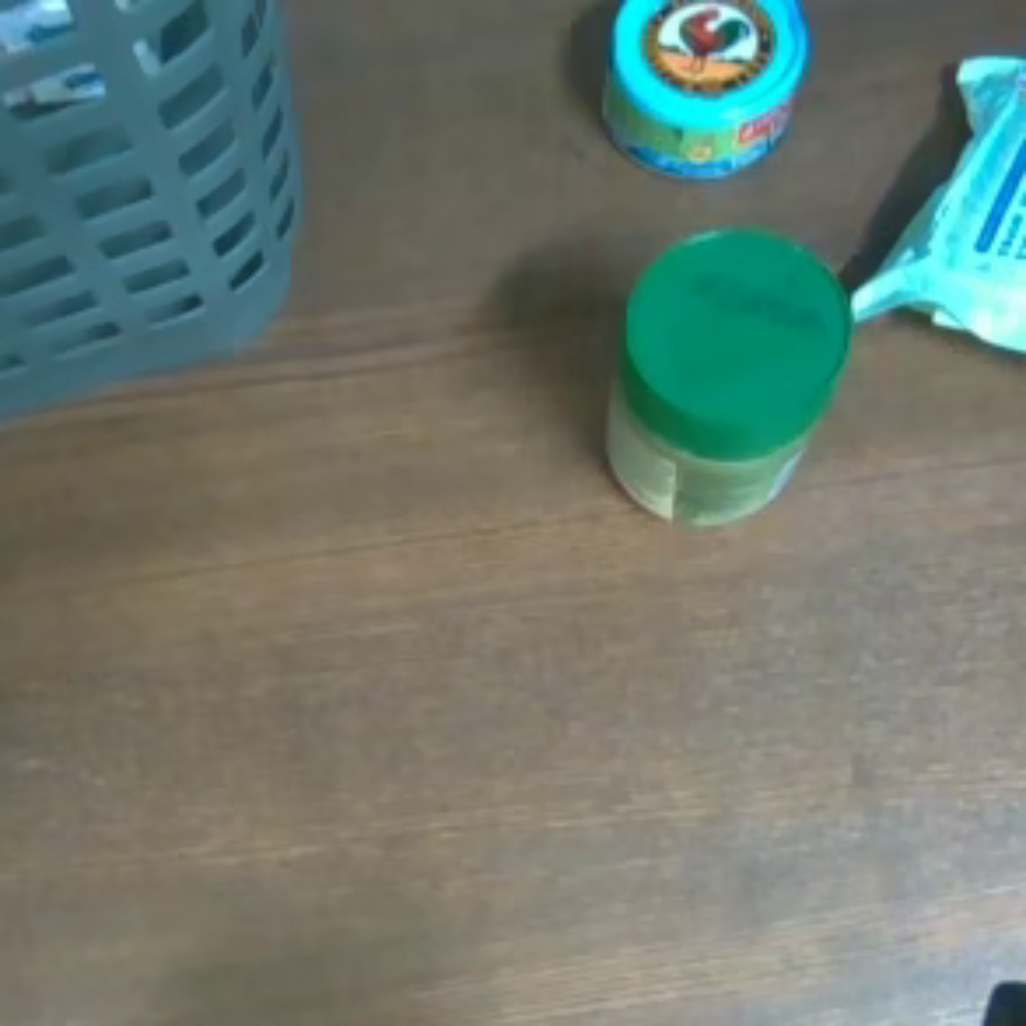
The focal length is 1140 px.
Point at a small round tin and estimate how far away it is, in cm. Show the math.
Position in the image: (709, 54)
Endpoints: (607, 89), (796, 89)
Apparent size = 796 - 607 = 189 px
Actual size: about 6.9 cm
Depth = focal length * actual size / apparent size = 1140 * 6.9 / 189 = 41.6 cm
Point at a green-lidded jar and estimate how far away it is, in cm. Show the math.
Position in the image: (740, 327)
Endpoints: (648, 510), (785, 238)
Apparent size = sqrt((785 - 648)^2 + (510 - 238)^2) = 305 px
Actual size: about 9.7 cm
Depth = focal length * actual size / apparent size = 1140 * 9.7 / 305 = 36.3 cm
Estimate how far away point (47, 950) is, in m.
0.393
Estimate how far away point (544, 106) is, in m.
0.465
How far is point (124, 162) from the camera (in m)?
0.313
